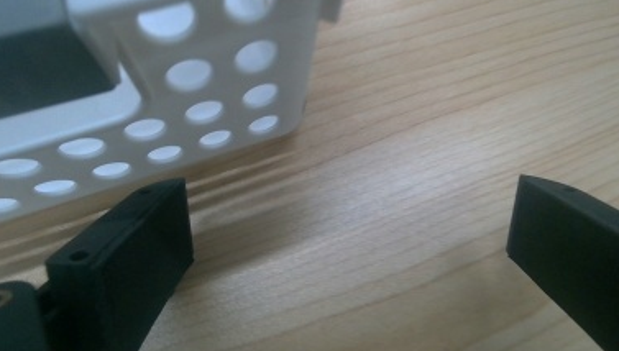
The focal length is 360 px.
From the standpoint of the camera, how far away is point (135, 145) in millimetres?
89

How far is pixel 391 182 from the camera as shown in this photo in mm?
117

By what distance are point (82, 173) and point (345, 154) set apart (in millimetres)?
76

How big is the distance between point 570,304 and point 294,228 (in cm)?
7.0

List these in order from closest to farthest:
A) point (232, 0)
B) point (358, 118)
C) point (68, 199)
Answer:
point (232, 0)
point (68, 199)
point (358, 118)

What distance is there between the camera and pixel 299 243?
108mm

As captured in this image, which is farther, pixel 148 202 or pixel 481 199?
pixel 481 199

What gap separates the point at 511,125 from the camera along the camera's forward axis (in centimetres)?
12.8

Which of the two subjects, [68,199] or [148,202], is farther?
[68,199]

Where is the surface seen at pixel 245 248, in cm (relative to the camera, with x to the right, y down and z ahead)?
(-1.9, 2.2, 10.6)

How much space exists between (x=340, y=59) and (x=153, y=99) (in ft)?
0.259

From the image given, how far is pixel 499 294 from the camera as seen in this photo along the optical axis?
10.6 centimetres

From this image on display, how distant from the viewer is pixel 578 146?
12.6 cm

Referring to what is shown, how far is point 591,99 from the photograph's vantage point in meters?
0.135

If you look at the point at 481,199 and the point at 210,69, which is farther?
the point at 481,199

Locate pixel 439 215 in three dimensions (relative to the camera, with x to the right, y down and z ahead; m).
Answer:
(0.042, 0.013, 0.114)

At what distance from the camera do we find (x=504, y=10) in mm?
150

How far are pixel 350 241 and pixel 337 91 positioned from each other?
0.179ft

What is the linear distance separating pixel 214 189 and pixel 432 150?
7.4 centimetres

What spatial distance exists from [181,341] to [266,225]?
39 millimetres

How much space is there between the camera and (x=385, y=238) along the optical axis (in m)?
0.110

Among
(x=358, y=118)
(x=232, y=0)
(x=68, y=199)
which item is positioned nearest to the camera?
(x=232, y=0)

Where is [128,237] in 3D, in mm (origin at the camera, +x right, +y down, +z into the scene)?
(-32, 11, 64)
